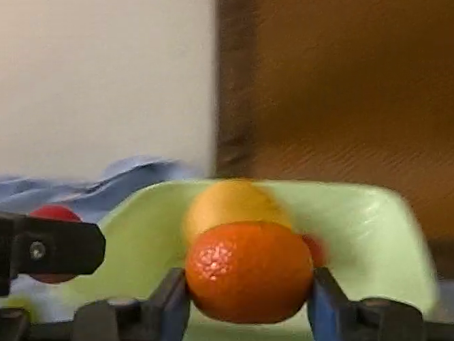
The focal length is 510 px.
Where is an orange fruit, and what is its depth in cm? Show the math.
Location: (249, 274)
Endpoints: (185, 272), (312, 272)
Size in pixels = 312 - 185 = 127 px
Physical size ≈ 3.2 cm
Depth = focal length * physical size / size in pixels = 510 * 3.2 / 127 = 12.9 cm
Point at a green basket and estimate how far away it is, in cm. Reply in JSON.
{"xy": [378, 252], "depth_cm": 29.9}
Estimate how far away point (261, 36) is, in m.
0.41
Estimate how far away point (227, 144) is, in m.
0.45
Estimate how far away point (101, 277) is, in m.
0.26
